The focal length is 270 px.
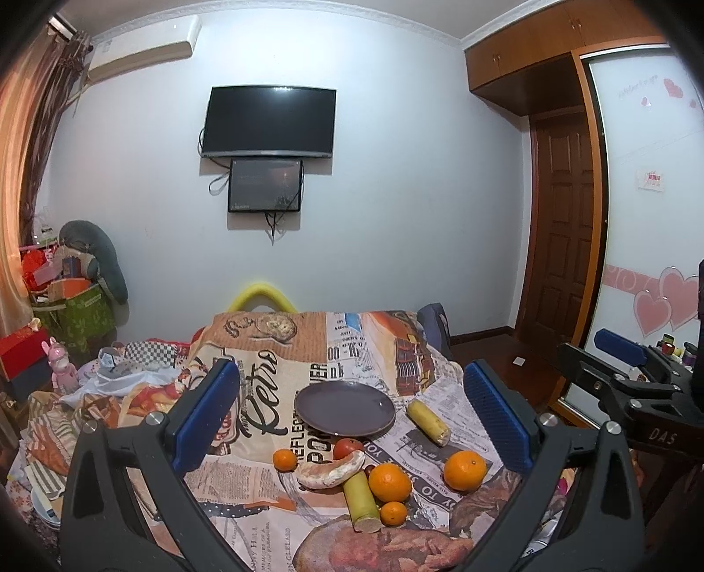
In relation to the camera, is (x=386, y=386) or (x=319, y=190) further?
(x=319, y=190)

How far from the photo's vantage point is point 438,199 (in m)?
1.706

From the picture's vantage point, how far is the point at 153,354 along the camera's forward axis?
76.3cm

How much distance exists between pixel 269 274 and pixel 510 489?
1468 mm

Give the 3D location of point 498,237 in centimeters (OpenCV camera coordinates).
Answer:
(118.3, -37.3, 195.4)

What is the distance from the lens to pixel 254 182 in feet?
4.198

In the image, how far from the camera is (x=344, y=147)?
1.447 m

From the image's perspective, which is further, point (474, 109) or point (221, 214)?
point (474, 109)

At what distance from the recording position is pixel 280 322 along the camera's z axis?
801mm

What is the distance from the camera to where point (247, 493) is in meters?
0.265

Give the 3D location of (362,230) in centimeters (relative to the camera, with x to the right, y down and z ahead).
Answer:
(5.5, -32.0, 160.2)

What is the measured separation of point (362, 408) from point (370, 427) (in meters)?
0.070

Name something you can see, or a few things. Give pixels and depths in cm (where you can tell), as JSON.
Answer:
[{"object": "red tomato", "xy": [346, 447], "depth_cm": 35.4}, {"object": "empty dark plate", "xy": [345, 408], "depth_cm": 49.6}, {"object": "wooden door", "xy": [558, 220], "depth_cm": 163.2}, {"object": "pale banana", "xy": [331, 469], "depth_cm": 30.4}, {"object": "cloth-covered table", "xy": [273, 352], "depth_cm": 64.6}, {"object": "green box", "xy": [75, 308]}]

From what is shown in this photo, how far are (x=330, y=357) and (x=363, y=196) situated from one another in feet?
3.678

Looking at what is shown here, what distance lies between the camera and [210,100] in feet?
3.542

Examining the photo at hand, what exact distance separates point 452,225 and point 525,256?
0.847 meters

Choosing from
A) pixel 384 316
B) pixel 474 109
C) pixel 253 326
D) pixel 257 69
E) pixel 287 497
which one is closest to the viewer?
pixel 287 497

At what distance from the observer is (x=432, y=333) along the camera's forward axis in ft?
5.360
